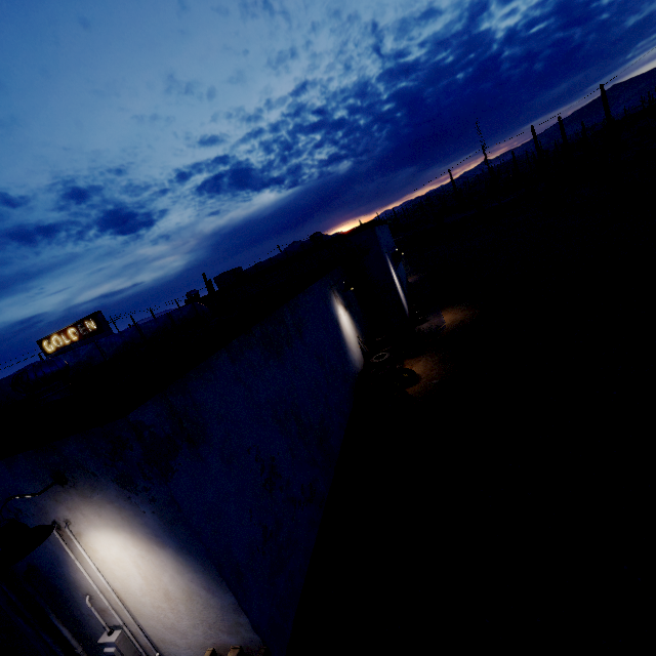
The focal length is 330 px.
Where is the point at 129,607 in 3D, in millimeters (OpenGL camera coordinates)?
(-2240, -3155, -3705)

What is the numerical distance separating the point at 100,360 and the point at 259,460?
3.86 metres

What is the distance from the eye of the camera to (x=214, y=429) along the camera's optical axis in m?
3.73

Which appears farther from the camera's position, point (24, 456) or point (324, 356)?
point (324, 356)

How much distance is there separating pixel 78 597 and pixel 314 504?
3.04m

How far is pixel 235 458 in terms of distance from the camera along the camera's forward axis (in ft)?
12.7

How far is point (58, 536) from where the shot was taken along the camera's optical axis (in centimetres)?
350

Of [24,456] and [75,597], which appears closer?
[24,456]

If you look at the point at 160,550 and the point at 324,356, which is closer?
the point at 160,550

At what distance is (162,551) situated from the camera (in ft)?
10.7

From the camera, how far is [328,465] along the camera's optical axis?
604 centimetres

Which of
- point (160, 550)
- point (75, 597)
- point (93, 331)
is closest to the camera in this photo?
point (160, 550)

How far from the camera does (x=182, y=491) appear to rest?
310cm

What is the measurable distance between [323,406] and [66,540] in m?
4.25

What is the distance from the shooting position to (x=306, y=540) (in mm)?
4648

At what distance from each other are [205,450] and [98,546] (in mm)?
1506

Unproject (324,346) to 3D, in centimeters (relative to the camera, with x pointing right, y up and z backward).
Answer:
(-9, -46, -796)

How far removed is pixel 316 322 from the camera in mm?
8008

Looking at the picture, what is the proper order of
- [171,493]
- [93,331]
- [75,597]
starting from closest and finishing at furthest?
[171,493]
[75,597]
[93,331]

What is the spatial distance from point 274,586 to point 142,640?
67.4 inches

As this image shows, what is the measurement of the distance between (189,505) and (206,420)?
0.86m

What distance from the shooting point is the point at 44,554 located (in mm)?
3744

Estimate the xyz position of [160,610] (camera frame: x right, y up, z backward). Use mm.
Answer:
(-1837, -3096, -3596)
